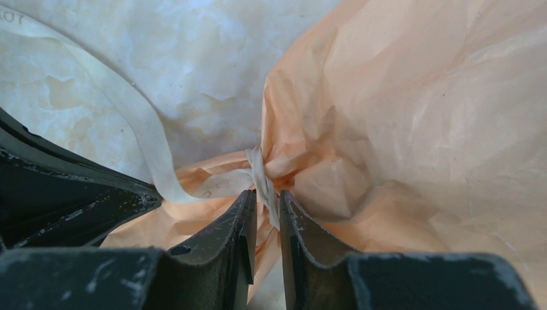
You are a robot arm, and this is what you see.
the surface at (68, 28) z distance from camera (m): 0.236
the surface at (64, 127) z distance from camera (m): 0.244
the surface at (91, 170) z distance from camera (m): 0.156
lens-to-surface at (348, 146) distance (m): 0.126
depth to the surface at (409, 214) (m): 0.119
which nearer the surface at (340, 216) or the surface at (222, 123): surface at (340, 216)
